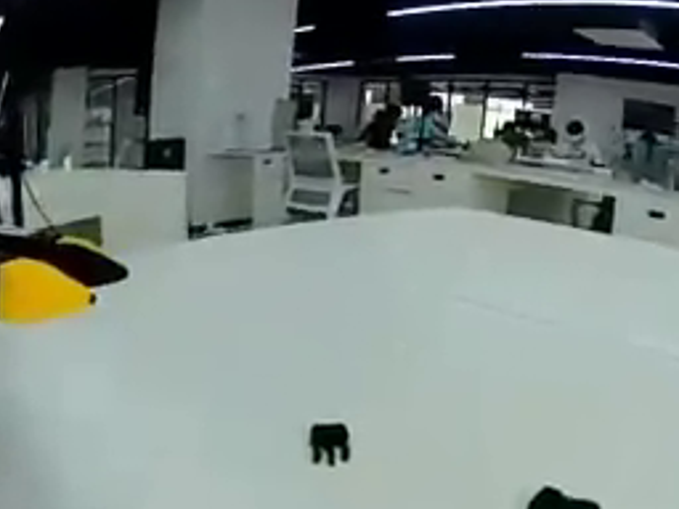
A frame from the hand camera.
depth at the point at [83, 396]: 34 centimeters.
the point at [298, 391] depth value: 35 centimeters.
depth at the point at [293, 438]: 29 centimeters.
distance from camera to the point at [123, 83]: 572 centimeters.
